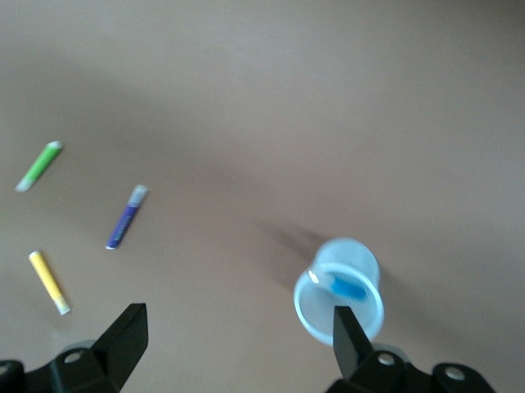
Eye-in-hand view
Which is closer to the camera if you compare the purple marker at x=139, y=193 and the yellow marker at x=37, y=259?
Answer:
The purple marker
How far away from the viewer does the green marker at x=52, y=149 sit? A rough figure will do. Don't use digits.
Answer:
Fifty-four centimetres
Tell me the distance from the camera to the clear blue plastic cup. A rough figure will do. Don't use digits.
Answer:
Thirty-five centimetres
